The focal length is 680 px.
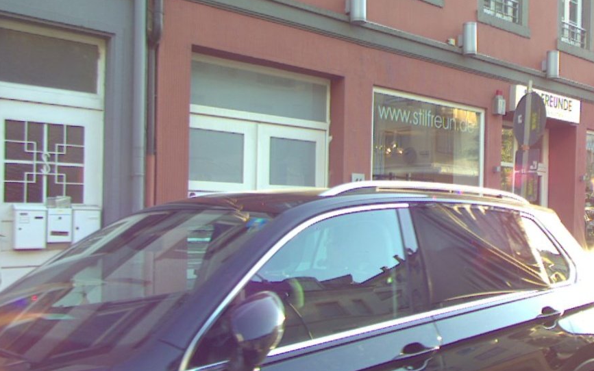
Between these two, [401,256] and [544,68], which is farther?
[544,68]

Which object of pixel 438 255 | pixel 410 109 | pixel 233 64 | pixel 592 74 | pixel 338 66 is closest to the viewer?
pixel 438 255

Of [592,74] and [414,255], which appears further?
[592,74]

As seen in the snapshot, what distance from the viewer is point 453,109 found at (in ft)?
36.0

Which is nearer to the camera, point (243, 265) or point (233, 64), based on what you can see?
point (243, 265)

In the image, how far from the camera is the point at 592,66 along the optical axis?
493 inches

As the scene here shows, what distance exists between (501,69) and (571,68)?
2278mm

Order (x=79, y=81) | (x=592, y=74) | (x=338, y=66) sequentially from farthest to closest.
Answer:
(x=592, y=74) → (x=338, y=66) → (x=79, y=81)

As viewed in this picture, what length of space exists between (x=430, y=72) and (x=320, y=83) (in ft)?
5.90

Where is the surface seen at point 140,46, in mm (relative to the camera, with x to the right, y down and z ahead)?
(-1475, -1260, 6593)

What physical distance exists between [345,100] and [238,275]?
5.10 m

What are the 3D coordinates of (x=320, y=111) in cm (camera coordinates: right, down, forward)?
(30, -89, 860)

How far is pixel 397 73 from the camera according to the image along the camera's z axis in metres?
9.03

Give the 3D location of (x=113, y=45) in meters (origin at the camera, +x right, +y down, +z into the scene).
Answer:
(-1.71, -1.25, 6.53)

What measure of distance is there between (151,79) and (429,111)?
5.72m

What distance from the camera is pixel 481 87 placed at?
10.3 meters

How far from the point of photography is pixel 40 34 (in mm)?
6339

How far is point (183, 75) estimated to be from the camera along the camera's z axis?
6.99 metres

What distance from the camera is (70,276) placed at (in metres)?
3.13

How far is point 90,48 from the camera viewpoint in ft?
22.1

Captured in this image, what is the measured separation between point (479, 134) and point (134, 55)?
5.85 metres

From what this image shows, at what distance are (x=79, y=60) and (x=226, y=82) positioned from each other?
5.67 ft

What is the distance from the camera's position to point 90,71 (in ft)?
22.0
